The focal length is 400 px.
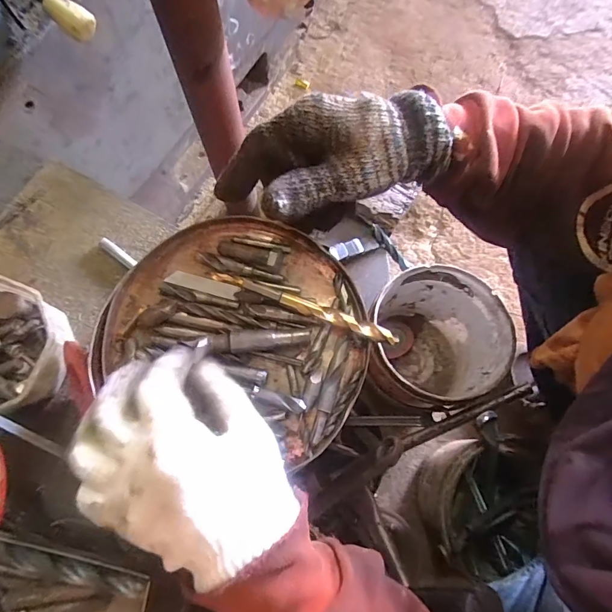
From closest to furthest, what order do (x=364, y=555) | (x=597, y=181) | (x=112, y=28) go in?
(x=364, y=555), (x=597, y=181), (x=112, y=28)

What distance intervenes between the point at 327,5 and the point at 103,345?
0.927 metres

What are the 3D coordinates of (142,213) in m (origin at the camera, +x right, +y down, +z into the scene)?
(-0.182, -0.103, 0.443)

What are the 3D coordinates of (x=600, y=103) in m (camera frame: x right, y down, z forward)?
(0.622, -0.428, 0.843)

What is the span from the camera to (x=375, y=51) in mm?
874

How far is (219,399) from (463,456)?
0.403 meters

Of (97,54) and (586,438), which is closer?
(586,438)

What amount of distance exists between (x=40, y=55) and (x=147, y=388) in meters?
0.366

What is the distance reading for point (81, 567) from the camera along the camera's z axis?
25.9cm

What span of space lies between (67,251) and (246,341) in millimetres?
256

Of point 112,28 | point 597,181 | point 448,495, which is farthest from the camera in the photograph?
point 448,495

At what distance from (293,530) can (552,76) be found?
1044mm

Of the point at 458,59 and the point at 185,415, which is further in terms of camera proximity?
the point at 458,59

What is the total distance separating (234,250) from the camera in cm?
32.7

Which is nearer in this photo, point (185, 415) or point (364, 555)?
point (185, 415)

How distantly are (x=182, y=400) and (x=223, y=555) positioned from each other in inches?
3.40

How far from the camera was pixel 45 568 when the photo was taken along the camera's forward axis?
0.263 metres

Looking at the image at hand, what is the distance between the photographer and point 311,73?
0.854 metres

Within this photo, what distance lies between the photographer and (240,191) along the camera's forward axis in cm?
32.2

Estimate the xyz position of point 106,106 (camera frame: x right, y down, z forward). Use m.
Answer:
(-0.246, -0.246, 0.491)

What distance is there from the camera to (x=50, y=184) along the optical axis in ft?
1.442

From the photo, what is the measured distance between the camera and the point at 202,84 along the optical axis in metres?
0.440

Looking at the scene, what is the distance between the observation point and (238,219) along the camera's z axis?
12.99 inches
